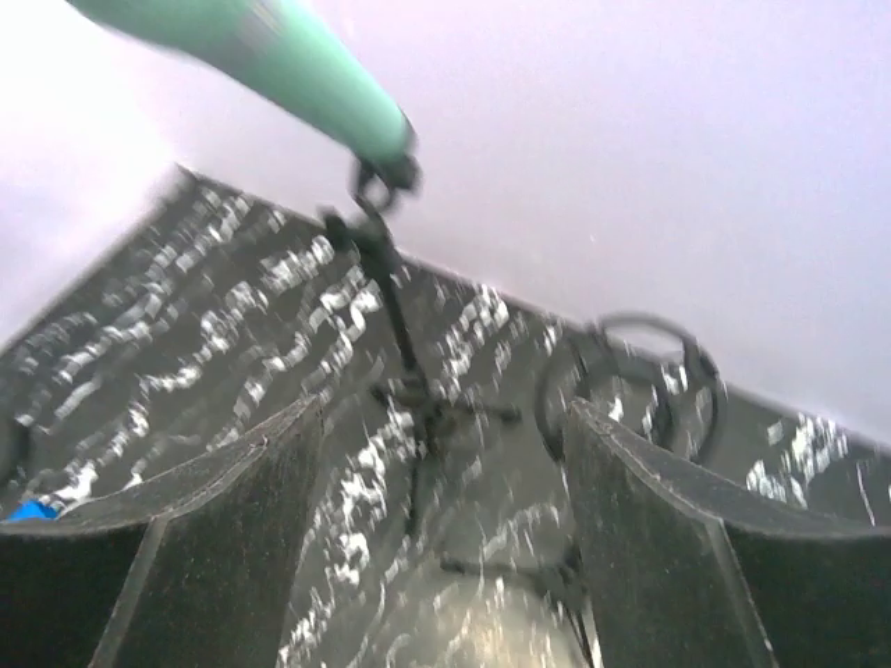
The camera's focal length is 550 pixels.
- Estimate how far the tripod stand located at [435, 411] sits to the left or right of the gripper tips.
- 11 millimeters left
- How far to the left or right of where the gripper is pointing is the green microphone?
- 51 millimeters left
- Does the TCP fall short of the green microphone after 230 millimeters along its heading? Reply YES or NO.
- NO
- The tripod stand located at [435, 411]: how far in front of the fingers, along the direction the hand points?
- 232 millimeters
